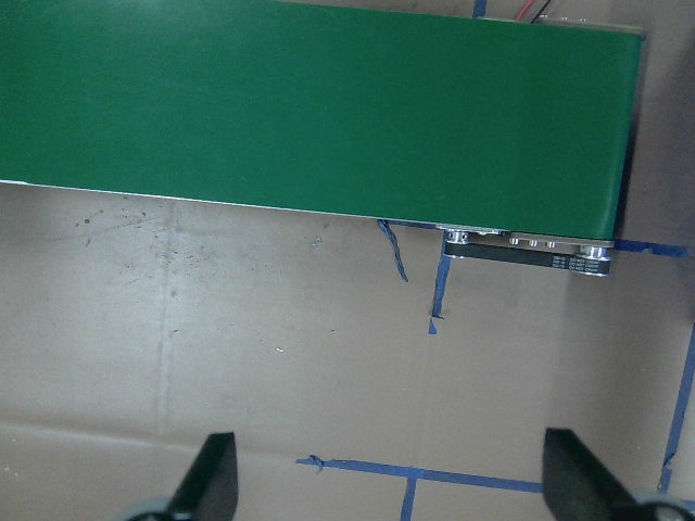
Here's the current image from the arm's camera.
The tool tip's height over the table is 30.5 centimetres.
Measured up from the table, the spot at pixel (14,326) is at 0.0 centimetres.
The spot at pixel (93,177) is 7.2 centimetres above the table.
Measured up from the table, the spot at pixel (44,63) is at 7.1 centimetres.
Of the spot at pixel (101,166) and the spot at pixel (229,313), the spot at pixel (229,313) is lower.
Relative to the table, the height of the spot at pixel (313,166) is 7.2 centimetres.
